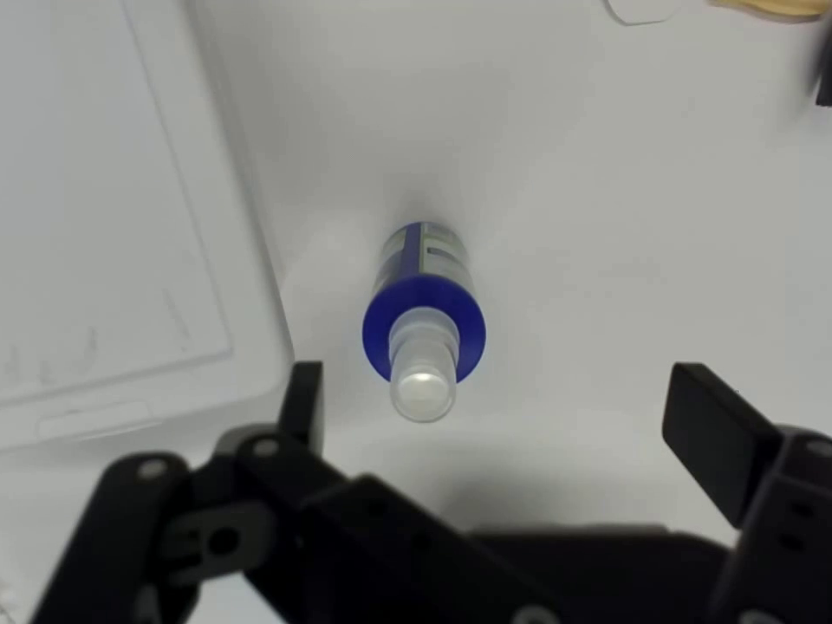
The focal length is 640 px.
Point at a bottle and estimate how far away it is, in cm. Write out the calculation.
Pixel: (425, 321)
Opposite edges: (362, 337), (479, 307)
Span in the image = sqrt((479 - 362)**2 + (337 - 307)**2) = 121 px
Actual span ~ 5.0 cm
Distance from the camera = focal length * actual span / span in the image = 640 * 5.0 / 121 = 26.4 cm
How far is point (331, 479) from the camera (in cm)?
10.3
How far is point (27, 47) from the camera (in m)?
0.258
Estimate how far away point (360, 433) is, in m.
0.431
